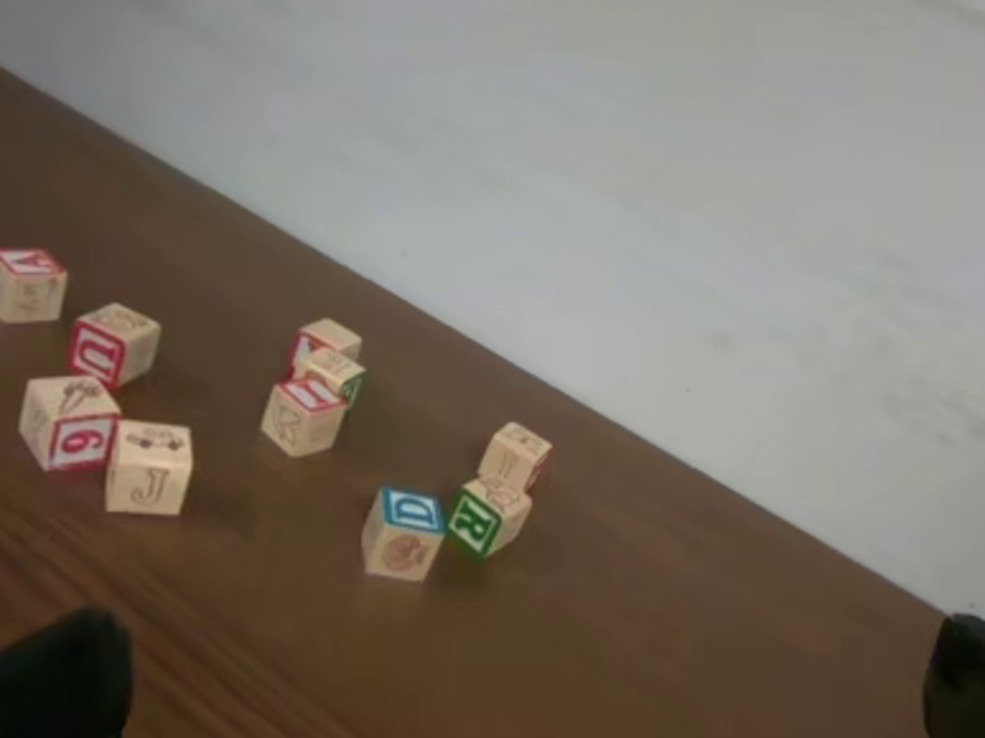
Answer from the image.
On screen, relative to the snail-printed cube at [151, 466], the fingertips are lower.
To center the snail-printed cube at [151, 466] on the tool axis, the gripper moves 6 in left and 5 in down.
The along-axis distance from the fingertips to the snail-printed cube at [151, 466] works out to 9 in.
